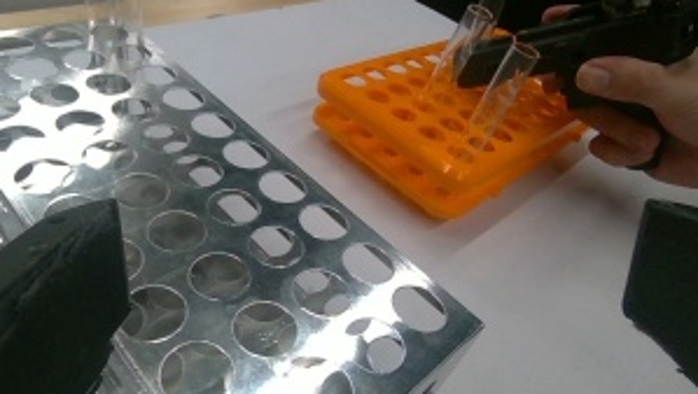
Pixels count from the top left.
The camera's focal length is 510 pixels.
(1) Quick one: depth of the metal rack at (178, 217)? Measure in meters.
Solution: 0.171 m, roughly.
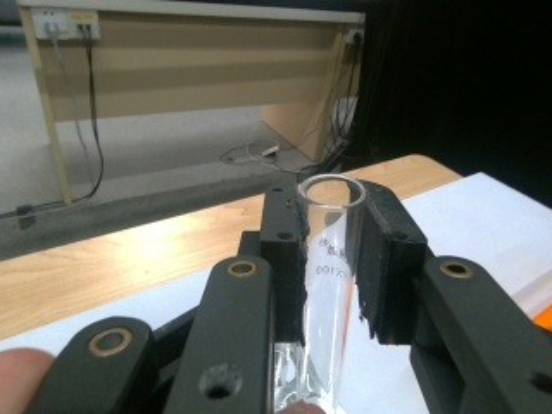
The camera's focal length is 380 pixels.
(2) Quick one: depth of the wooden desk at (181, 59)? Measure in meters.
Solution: 1.367 m, roughly.
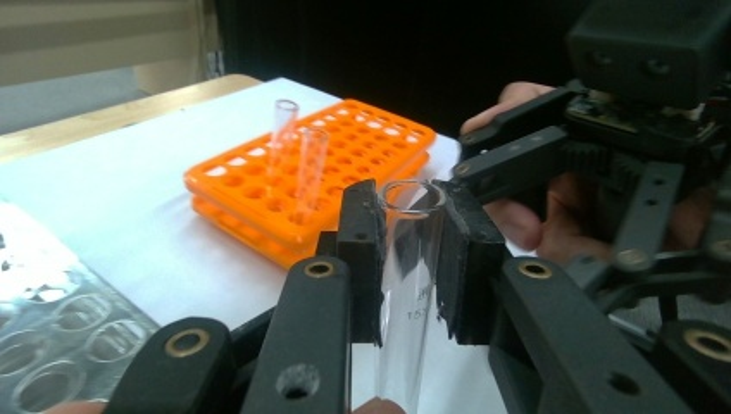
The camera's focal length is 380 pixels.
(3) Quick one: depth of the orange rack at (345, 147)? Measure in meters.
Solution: 0.365 m, roughly.
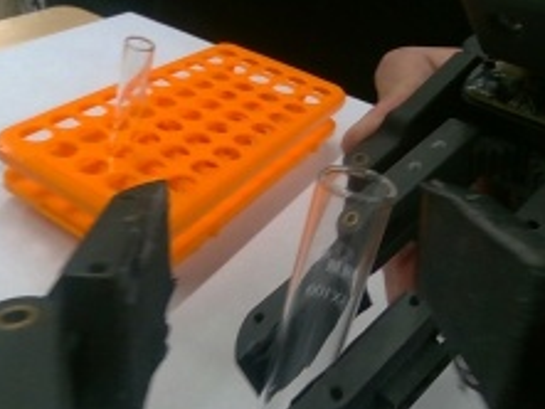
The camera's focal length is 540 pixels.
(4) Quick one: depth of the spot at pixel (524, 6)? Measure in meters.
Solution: 0.122 m, roughly.
